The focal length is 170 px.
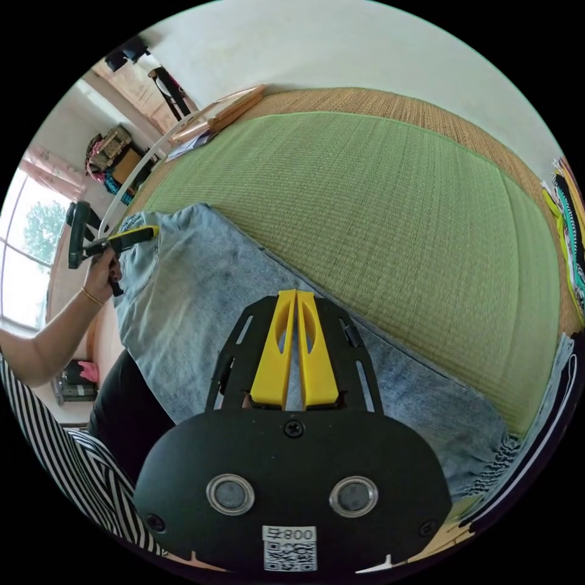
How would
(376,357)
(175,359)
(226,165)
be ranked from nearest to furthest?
(376,357) < (175,359) < (226,165)

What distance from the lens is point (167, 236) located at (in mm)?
317

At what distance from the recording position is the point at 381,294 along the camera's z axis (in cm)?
20.6

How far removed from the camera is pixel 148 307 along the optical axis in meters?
0.299

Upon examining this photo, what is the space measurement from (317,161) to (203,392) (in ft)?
1.537

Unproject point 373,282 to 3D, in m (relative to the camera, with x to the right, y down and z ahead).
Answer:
(0.101, -0.019, 0.212)

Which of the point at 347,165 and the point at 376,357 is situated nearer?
the point at 376,357

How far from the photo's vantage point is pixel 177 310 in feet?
0.916

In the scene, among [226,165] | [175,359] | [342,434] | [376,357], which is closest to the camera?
[342,434]

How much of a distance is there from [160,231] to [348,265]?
43.1cm

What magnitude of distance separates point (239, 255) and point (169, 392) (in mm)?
280

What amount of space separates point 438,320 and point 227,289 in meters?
0.308

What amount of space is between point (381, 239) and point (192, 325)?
329 mm

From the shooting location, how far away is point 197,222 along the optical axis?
1.011 ft

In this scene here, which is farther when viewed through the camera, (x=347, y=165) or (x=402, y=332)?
(x=347, y=165)

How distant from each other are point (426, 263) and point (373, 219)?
101 millimetres

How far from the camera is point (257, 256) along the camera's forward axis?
248 millimetres

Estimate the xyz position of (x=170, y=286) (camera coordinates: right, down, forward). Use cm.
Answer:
(-25.6, -2.2, 29.6)

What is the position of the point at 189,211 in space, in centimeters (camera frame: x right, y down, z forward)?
(-23.4, -18.6, 30.7)

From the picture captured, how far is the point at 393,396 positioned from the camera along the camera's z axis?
0.549 feet

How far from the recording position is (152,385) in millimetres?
244

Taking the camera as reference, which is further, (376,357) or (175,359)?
(175,359)

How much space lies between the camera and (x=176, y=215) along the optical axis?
1.028ft
